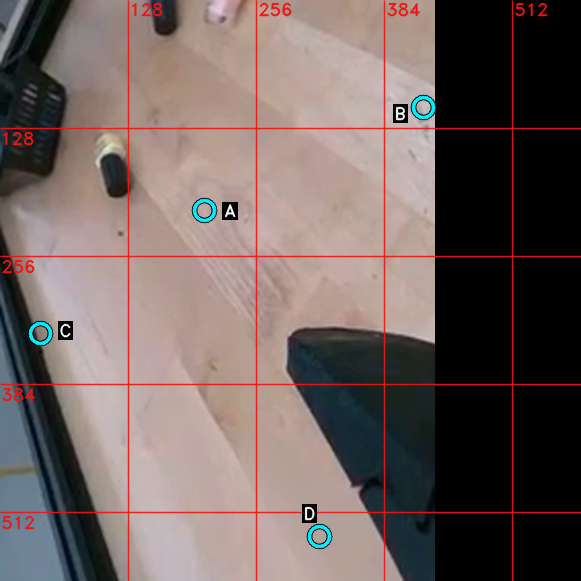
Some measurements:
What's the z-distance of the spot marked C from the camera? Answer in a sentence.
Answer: The depth is 52.6 centimeters.
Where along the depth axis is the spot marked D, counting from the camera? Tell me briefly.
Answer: Maybe 28.0 centimeters.
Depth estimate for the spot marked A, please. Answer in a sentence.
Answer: It's roughly 38.5 centimeters from the lens.
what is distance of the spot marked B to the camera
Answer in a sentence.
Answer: I'd estimate 27.6 centimeters.
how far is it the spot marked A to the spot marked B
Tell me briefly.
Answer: ~14.7 centimeters
